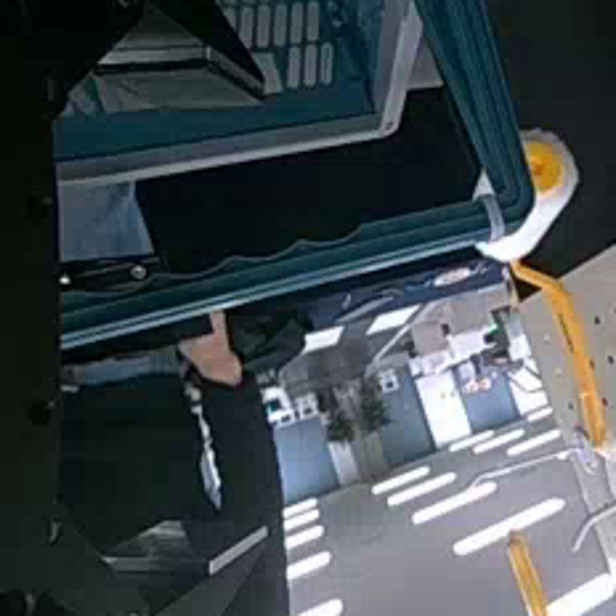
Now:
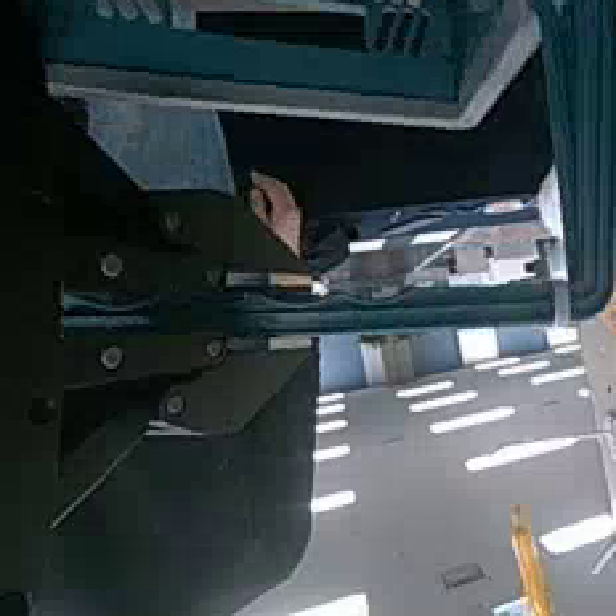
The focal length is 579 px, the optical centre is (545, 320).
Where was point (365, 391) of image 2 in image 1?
[339, 492]
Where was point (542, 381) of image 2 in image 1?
[519, 450]
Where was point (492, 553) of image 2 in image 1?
out of view
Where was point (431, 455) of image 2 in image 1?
[417, 546]
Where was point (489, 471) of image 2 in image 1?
[480, 551]
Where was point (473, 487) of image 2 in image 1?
[466, 569]
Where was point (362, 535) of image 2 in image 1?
out of view
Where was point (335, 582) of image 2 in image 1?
out of view
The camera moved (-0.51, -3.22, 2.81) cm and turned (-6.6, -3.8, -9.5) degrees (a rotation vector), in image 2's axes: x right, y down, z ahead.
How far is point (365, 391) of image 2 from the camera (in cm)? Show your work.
Match in image 1: (339, 492)
Lens distortion: small
With the camera's turn undone = (339, 492) rotated by (6.6, 3.8, 9.5) degrees = (367, 388)
Parallax in y = 388 − 391 = -3 px, too small to triangulate
Estimated depth ≈ 444.8 cm
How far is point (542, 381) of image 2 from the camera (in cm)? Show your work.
Match in image 1: (519, 450)
Lens distortion: small
With the camera's turn undone = (519, 450) rotated by (6.6, 3.8, 9.5) degrees = (542, 379)
Parallax in y = 379 − 381 = -2 px, too small to triangulate
Estimated depth ≈ 444.0 cm
